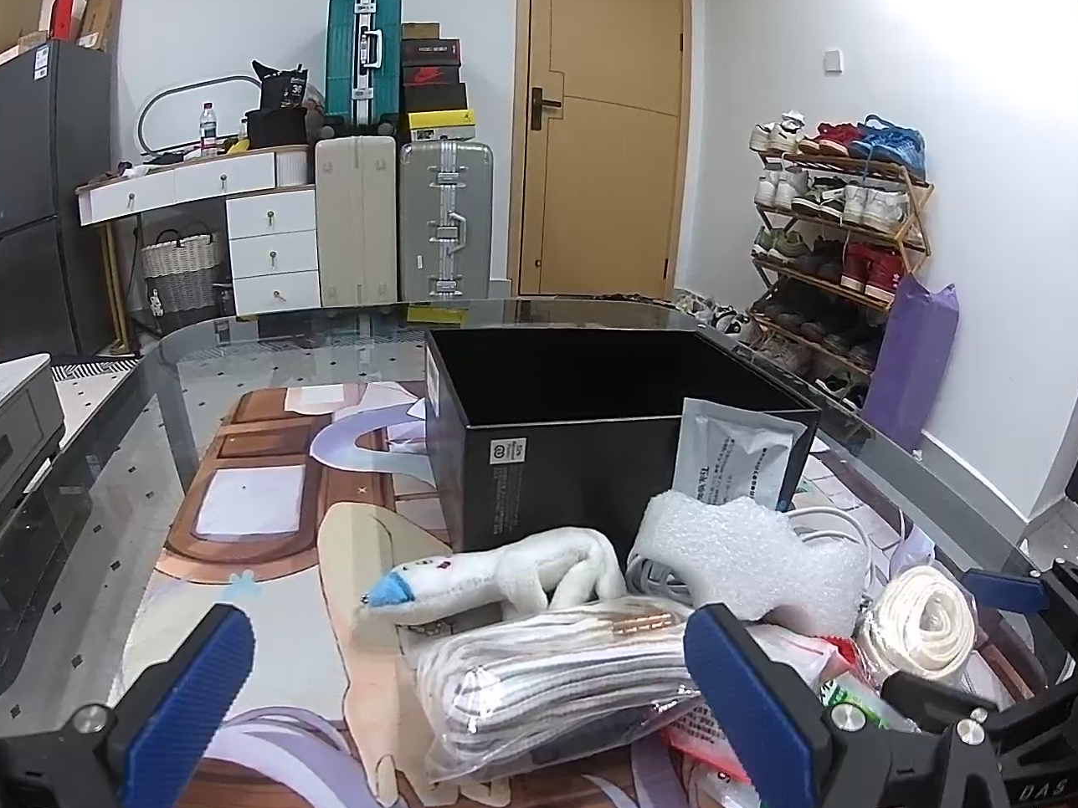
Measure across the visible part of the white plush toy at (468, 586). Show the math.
Actual span: about 9.5 cm
Edge pixels: (363, 607), (616, 557)
Span in the image = sqrt((616 - 363)^2 + (607 - 557)^2) = 258 px
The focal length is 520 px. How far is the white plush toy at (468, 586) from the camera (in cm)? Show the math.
Depth = focal length * actual span / span in the image = 520 * 9.5 / 258 = 19.1 cm
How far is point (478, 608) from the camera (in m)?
0.199
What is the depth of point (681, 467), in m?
0.198
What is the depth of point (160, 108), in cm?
154.2
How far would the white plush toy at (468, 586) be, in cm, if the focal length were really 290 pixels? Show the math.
Depth = focal length * actual span / span in the image = 290 * 9.5 / 258 = 10.7 cm
